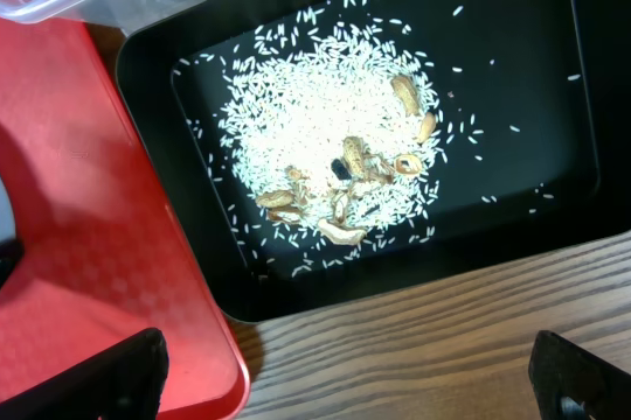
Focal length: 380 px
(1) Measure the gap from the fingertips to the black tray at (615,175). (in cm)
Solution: 21.8 centimeters
